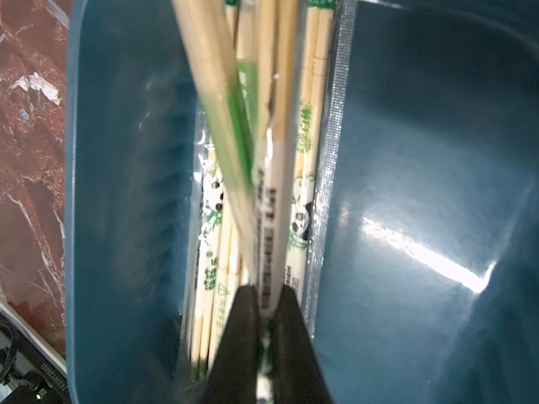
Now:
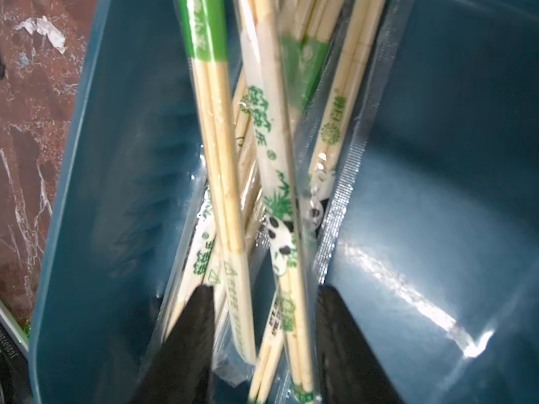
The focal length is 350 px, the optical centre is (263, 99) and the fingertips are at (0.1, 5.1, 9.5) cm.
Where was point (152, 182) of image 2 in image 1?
[156, 212]
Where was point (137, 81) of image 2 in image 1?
[122, 129]
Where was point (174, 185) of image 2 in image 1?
[175, 212]
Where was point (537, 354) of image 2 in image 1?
[536, 276]
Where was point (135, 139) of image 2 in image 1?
[133, 177]
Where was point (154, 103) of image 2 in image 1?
[145, 142]
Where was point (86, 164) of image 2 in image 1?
[94, 206]
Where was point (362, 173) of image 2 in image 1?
[340, 166]
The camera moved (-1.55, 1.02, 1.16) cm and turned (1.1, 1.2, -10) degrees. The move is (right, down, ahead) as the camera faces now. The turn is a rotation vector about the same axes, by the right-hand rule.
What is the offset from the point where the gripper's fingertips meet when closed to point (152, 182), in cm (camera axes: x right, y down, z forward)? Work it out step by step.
Match in image 1: (156, 212)
Lens distortion: small
With the camera's turn undone = (156, 212) rotated by (-1.1, -1.2, 10) degrees = (128, 199)
Disparity in x = 128 - 152 = -24 px
Pixels from centre = 128 - 263 = -135 px
Depth = (focal length * move right - pixels from centre * move ahead) / disparity = (350 * (-1.55) - (-135) * 1.16) / (-24) = (-542.5 - (-156.6)) / (-24) = -385.9 / (-24) = 16.1 cm
Right of the camera ~ -5.0 cm
Down from the camera ~ 3.5 cm
Offset = (right, down, depth) - fingertips = (-5.0, 3.5, 16.1) - (0.1, 5.1, 9.5) = (-5.1, -1.6, 6.6) cm
If I closed now, would that point be between the fingertips? no
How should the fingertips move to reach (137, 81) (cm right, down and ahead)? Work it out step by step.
Match in image 1: (122, 129)
Lens distortion: small, but non-square pixels can throw off triangulation
Estimated depth ~ 13.4 cm
Right of the camera = (x - centre x) * depth / focal length = (137 - 263) * 13.4 / 350 = -4.8 cm
Down from the camera = (y - centre y) * depth / focal length = (81 - 99) * 13.4 / 350 = -0.7 cm
Offset = (right, down, depth) - fingertips = (-4.8, -0.7, 13.4) - (0.1, 5.1, 9.5) = (-4.9, -5.8, 3.9) cm
If I closed now, would that point be between the fingertips? no
